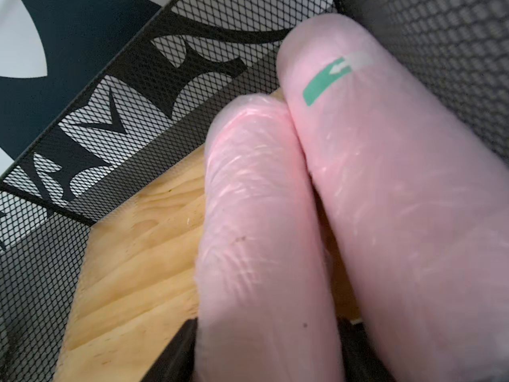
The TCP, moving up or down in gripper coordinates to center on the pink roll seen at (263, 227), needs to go 4 cm up.
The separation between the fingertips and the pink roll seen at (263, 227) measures 4 cm.
